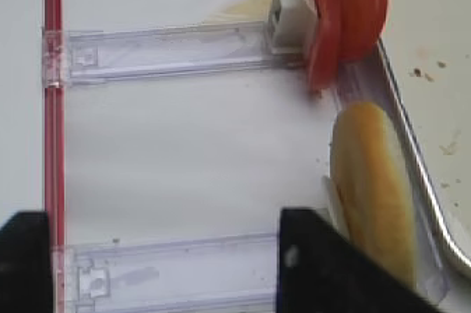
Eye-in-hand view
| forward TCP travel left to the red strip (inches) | 8.5 |
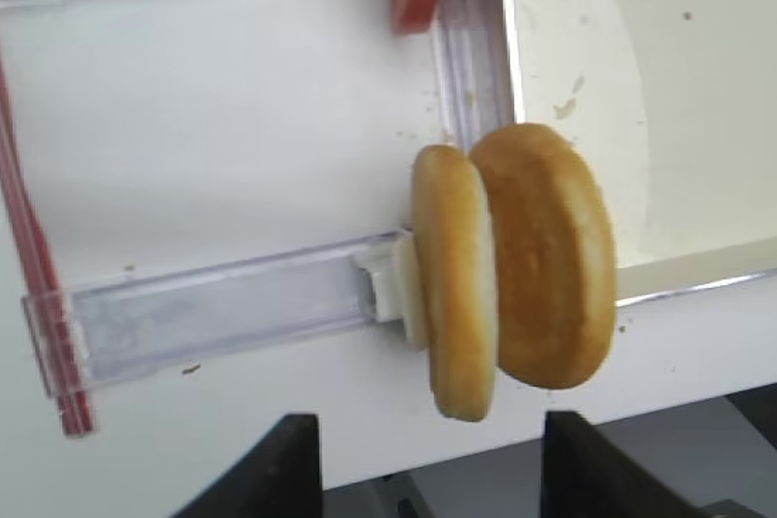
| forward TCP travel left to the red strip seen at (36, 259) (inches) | 5.7 |
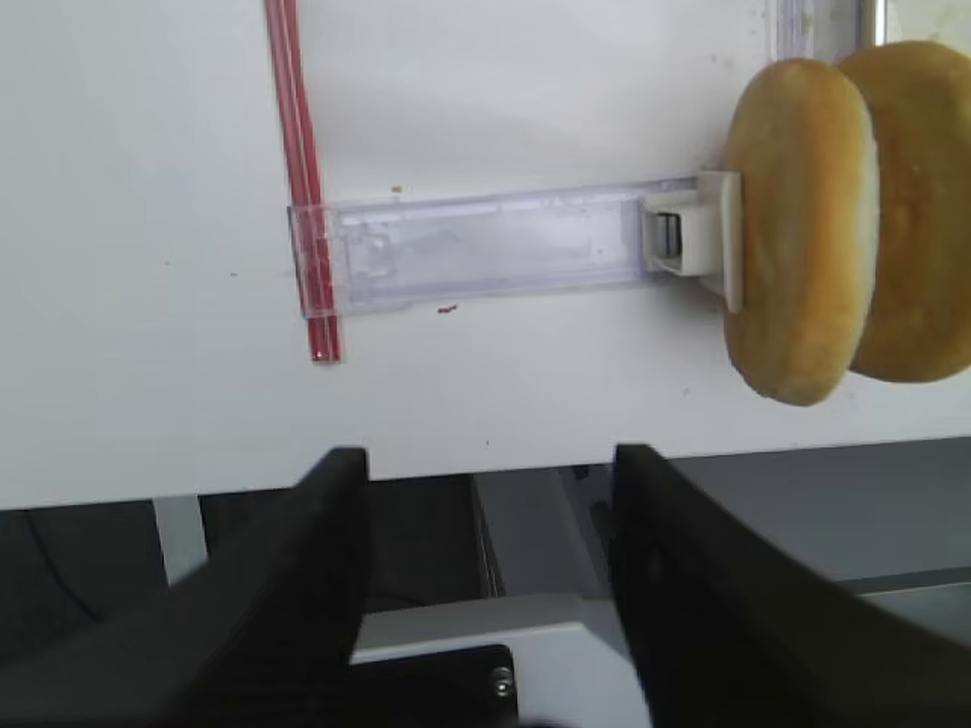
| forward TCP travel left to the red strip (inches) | 6.1 |
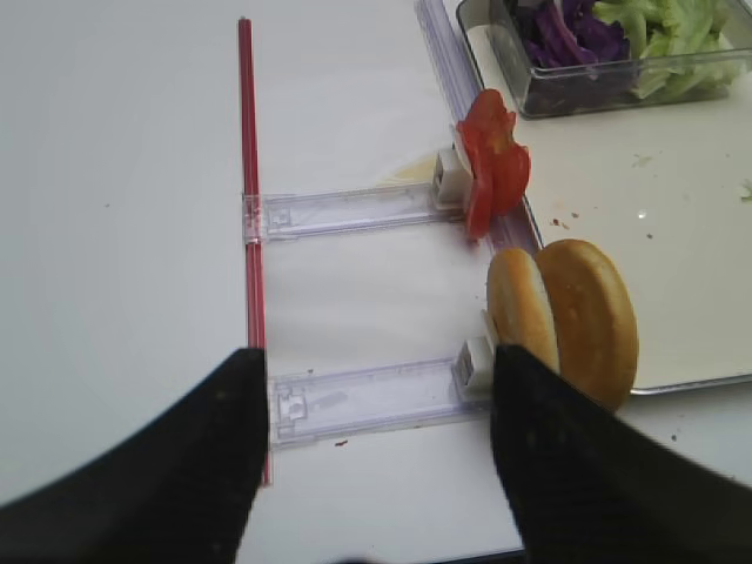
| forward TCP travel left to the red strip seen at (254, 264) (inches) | 9.9 |
